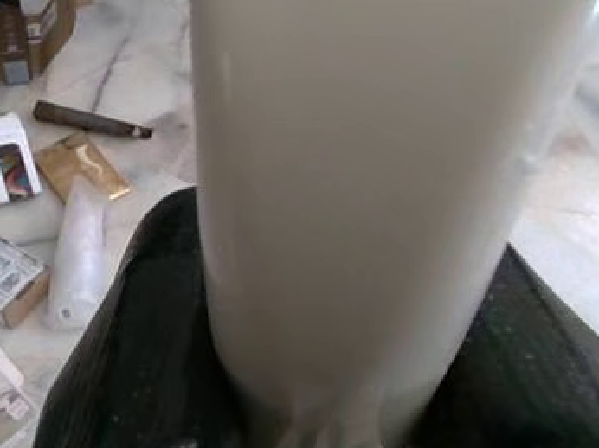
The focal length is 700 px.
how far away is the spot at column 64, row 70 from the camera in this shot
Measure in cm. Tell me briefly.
I'd estimate 114.5 cm.

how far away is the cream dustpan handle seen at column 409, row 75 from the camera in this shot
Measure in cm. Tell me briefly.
I'd estimate 6.7 cm.

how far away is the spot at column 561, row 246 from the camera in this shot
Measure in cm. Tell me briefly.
I'd estimate 105.0 cm.

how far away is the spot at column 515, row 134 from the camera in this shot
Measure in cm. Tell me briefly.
I'd estimate 7.1 cm.

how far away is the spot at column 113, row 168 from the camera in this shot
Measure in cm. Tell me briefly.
I'd estimate 101.7 cm.

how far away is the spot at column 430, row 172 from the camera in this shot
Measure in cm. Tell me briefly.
I'd estimate 7.1 cm.

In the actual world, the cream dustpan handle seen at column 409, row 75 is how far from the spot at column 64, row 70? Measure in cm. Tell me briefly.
The distance is about 117.7 cm.

